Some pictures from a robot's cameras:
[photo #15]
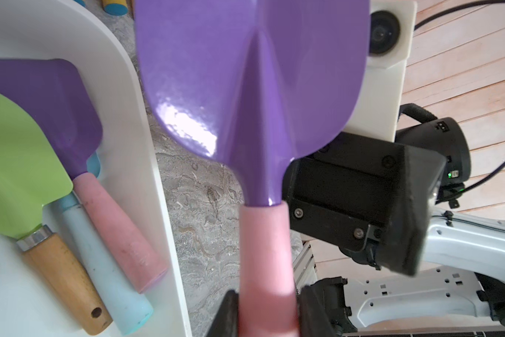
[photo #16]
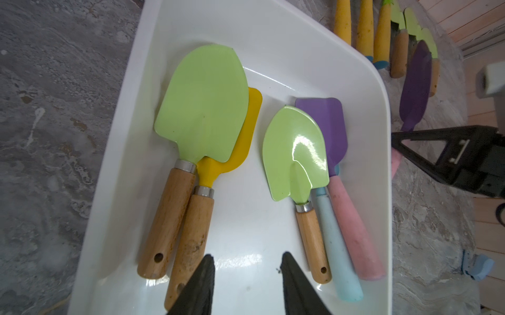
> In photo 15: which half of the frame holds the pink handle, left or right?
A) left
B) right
A
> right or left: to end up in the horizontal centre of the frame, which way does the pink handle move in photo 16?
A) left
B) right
A
